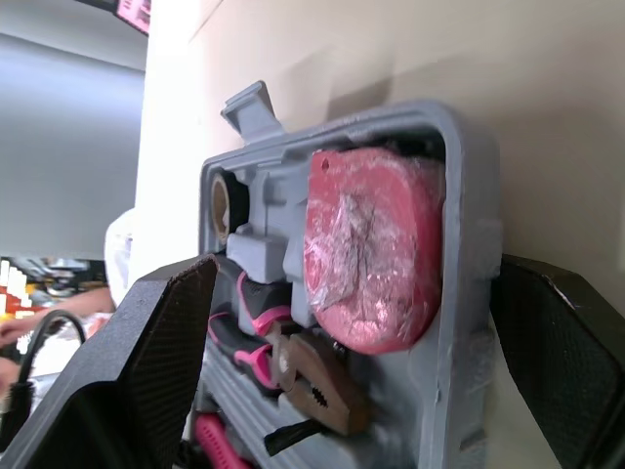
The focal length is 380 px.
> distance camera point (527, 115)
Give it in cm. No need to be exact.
About 9 centimetres.
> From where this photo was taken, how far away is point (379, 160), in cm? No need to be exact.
About 9 centimetres.
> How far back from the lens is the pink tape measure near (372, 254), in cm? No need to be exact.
About 9 centimetres.
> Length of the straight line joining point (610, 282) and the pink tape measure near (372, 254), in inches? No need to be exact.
About 2 inches.
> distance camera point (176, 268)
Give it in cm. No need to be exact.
About 9 centimetres.
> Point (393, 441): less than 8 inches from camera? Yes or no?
Yes.
